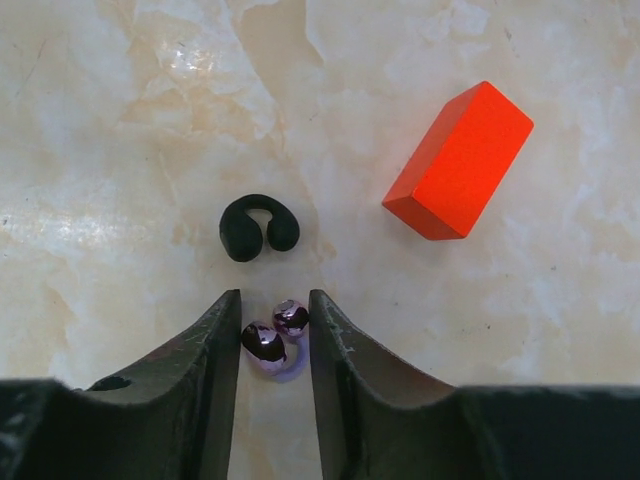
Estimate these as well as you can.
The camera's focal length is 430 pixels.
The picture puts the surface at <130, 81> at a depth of one hundred forty-two millimetres.
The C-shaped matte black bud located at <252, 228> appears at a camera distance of one hundred forty-six millimetres.
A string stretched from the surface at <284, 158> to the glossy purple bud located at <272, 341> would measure sixty-five millimetres.
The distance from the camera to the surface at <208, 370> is eighty-one millimetres.
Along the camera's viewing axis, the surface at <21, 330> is one hundred thirty-one millimetres out.
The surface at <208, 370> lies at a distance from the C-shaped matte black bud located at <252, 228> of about seventy-one millimetres.
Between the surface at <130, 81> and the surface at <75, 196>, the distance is forty-three millimetres.
